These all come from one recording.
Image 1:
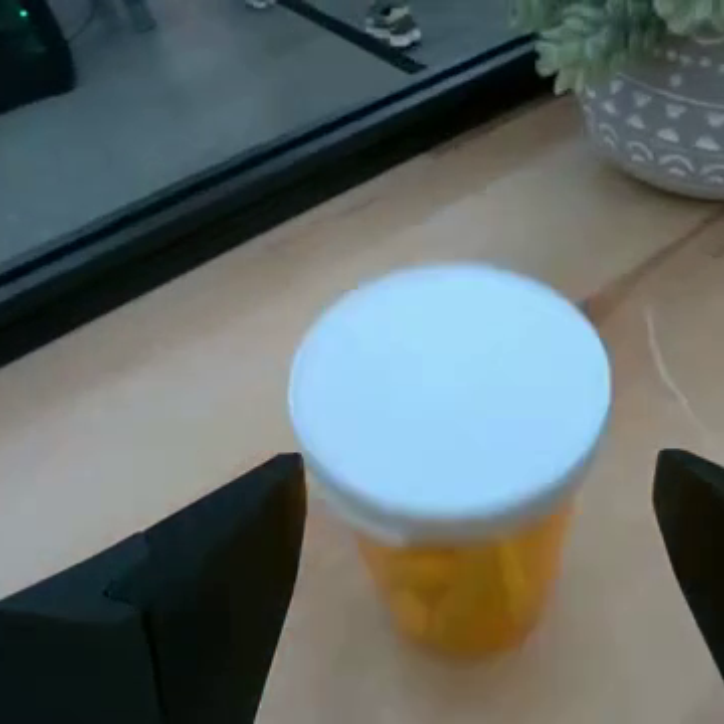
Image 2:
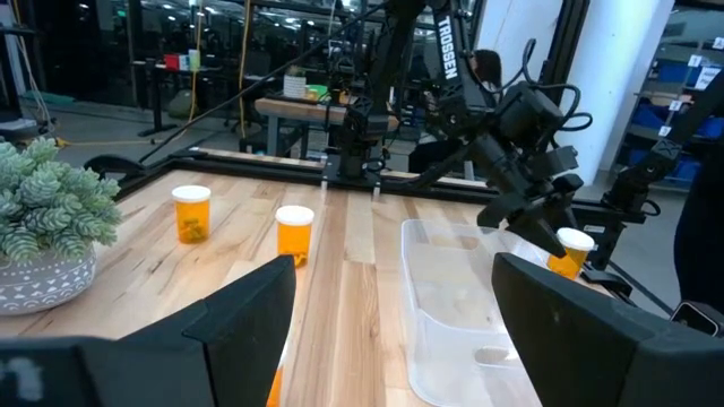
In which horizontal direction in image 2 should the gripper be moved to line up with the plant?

left

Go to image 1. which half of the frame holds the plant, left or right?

right

